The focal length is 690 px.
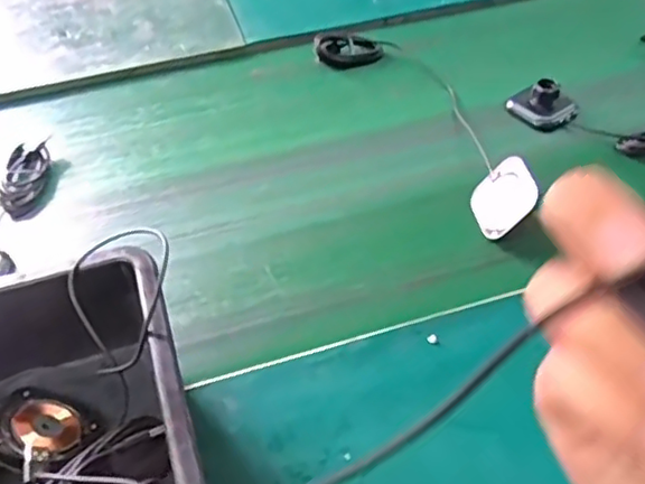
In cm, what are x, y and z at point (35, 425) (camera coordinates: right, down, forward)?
(-18.0, 11.5, 43.2)

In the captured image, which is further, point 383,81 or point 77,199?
point 383,81

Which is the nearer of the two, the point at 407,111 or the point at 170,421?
the point at 170,421

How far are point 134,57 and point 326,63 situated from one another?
8.29 inches

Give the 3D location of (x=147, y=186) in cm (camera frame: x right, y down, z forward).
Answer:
(-16.4, -5.2, 64.5)

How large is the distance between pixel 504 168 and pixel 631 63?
314 mm

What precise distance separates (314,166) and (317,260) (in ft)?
0.40

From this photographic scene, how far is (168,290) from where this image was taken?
1.827ft

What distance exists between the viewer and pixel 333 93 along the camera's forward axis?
2.385 ft

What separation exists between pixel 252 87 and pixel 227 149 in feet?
0.31

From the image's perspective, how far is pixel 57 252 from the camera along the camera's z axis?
58.2 centimetres

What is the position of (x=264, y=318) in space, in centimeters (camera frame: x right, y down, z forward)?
(-4.5, 6.0, 54.0)

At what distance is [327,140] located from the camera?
682mm

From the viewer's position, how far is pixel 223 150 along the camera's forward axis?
0.68m

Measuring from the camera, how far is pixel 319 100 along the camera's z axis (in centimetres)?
72.3

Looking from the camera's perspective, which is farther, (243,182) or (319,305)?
(243,182)

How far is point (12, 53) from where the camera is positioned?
0.78 meters

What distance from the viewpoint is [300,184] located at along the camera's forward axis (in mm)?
646

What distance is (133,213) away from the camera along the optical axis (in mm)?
620

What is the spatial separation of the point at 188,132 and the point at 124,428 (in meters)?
0.35

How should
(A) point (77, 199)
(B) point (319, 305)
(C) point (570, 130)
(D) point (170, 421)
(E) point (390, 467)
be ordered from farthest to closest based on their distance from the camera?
1. (C) point (570, 130)
2. (A) point (77, 199)
3. (B) point (319, 305)
4. (E) point (390, 467)
5. (D) point (170, 421)

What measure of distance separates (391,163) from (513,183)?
0.414 ft

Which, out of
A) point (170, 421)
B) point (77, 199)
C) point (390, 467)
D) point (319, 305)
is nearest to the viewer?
point (170, 421)
